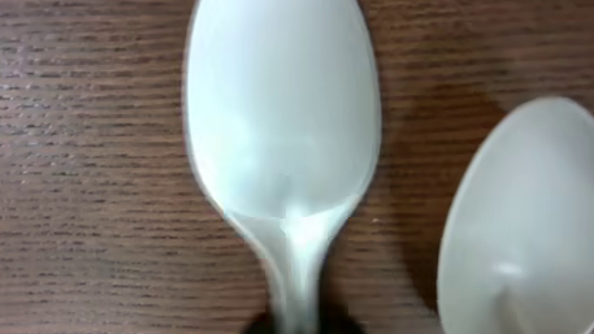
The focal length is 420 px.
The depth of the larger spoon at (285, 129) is 8.3 cm.
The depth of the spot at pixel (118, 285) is 9.5 cm.
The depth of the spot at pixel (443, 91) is 8.5 cm.
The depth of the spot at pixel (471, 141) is 8.7 cm.
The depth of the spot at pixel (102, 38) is 8.4 cm.
